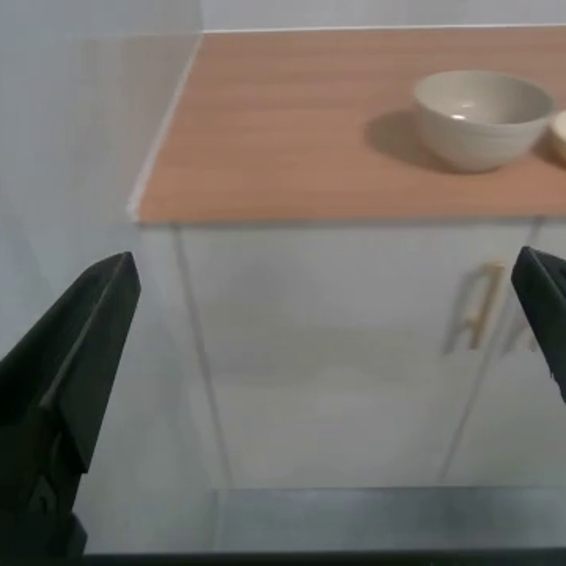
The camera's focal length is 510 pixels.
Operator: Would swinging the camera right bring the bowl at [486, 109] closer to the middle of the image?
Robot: Yes.
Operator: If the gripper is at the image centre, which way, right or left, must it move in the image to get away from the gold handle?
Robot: Left.
